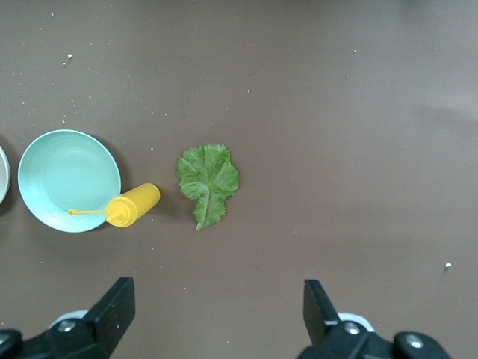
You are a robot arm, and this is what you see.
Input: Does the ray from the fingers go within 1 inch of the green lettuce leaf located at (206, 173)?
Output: No.
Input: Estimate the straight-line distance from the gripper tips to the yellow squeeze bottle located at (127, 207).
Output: ~309 millimeters.
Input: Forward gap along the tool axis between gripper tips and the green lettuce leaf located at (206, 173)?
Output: ~399 millimeters.
